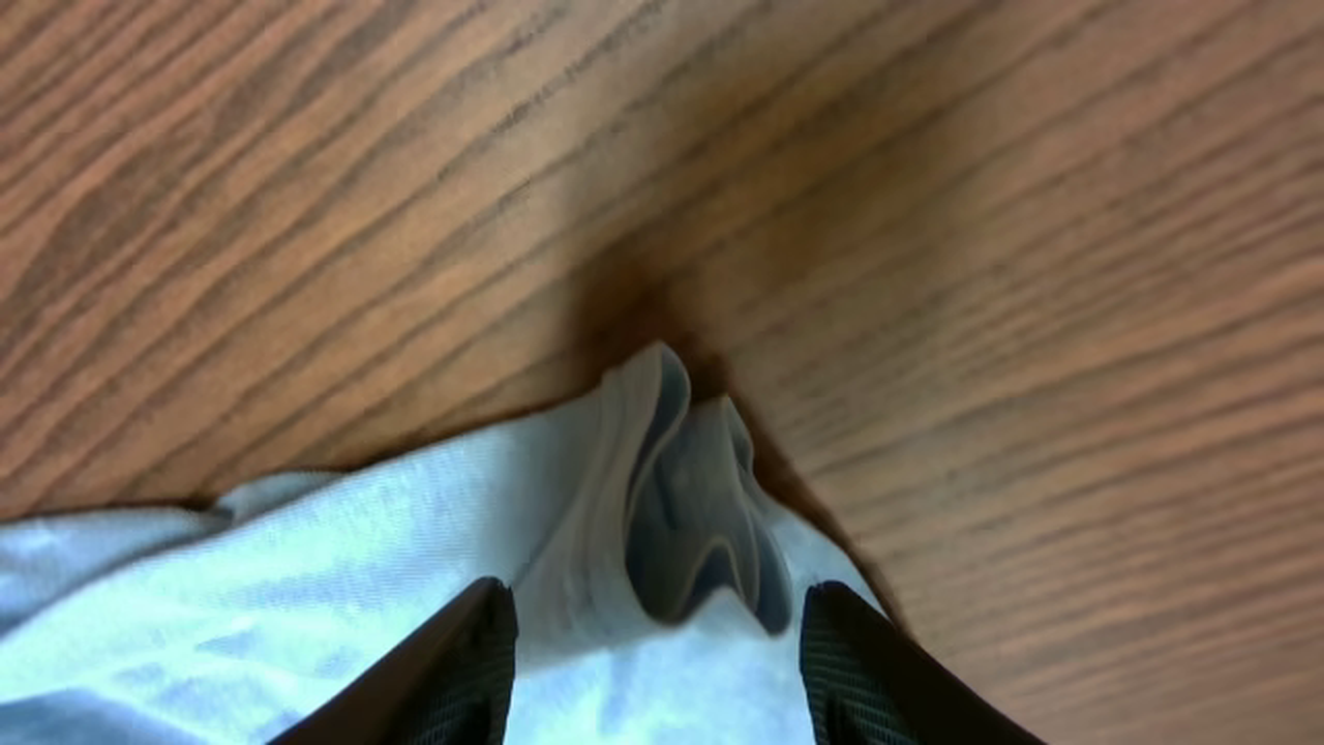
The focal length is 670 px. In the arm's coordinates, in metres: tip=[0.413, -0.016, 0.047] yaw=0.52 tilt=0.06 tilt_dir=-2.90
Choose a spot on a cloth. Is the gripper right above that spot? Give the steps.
Cloth: pixel (195, 621)
Where the gripper would land: (669, 460)
Gap right in the picture: about -0.113 m
Gap up in the picture: about -0.050 m
Picture right, in the arm's axes = (cos(yaw), sin(yaw)) = (cos(0.52), sin(0.52)) = (0.868, 0.497)
Picture up, in the arm's axes = (-sin(yaw), cos(yaw)) = (-0.497, 0.868)
Move = gap right * picture right + gap up * picture up = -0.113 * (0.868, 0.497) + (-0.050) * (-0.497, 0.868) = (-0.073, -0.100) m
Goal = tip + move = (0.413, -0.016) + (-0.073, -0.100) = (0.340, -0.116) m
Length of the move = sqrt((-0.073)^2 + (-0.100)^2) = 0.124 m
Lined up (within 0.02 m)? 0.124 >= 0.02, so no
